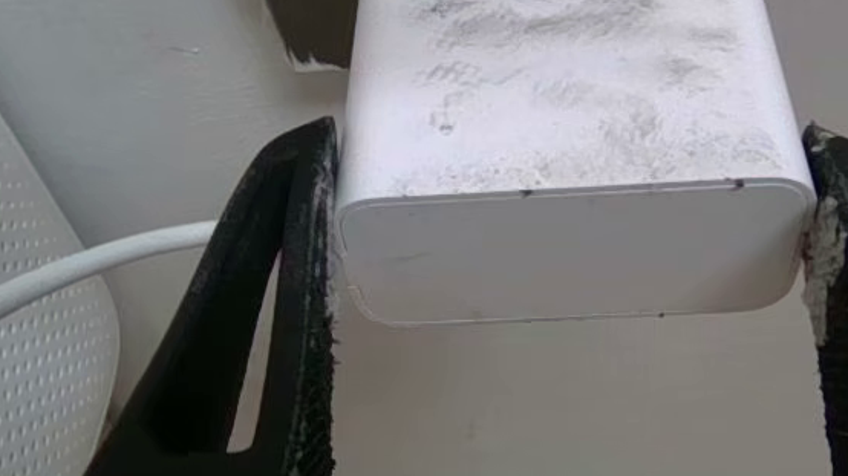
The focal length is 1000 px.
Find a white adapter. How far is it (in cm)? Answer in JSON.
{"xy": [574, 169], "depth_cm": 12.2}
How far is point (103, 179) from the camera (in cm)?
22.3
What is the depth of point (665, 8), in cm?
13.8
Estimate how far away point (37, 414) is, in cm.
22.7
